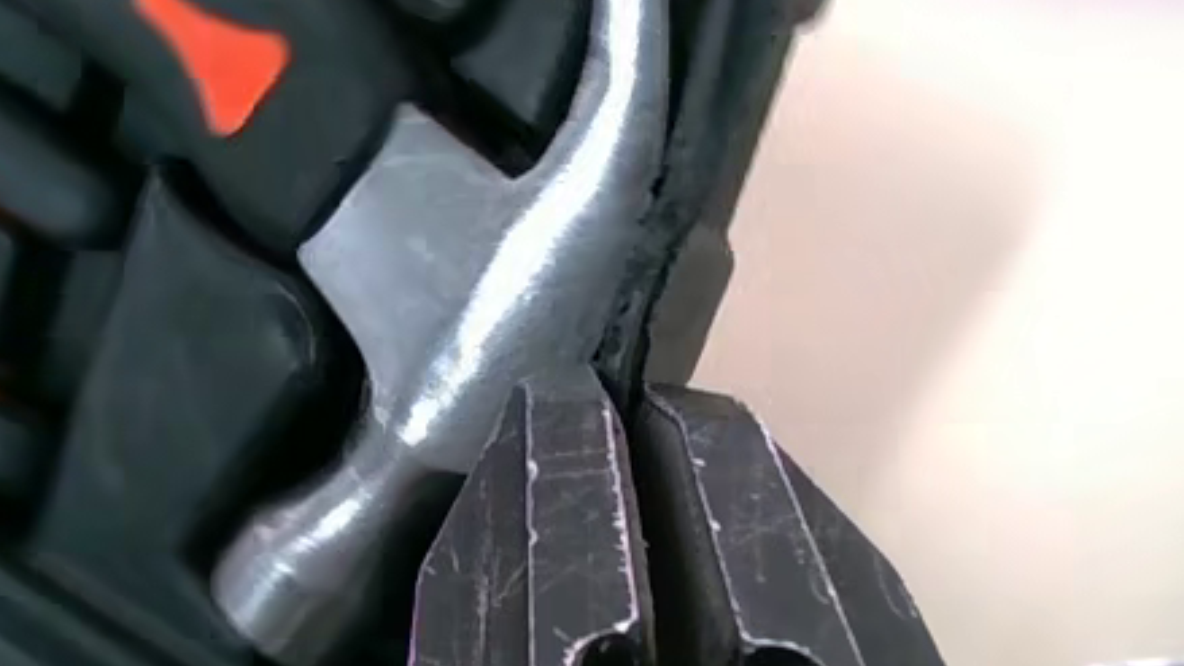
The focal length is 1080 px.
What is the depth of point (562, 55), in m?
0.092
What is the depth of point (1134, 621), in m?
0.158
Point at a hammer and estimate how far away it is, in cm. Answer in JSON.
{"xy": [467, 279], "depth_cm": 8.9}
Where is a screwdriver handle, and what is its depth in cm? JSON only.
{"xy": [271, 63], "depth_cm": 9.1}
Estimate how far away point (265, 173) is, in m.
0.092
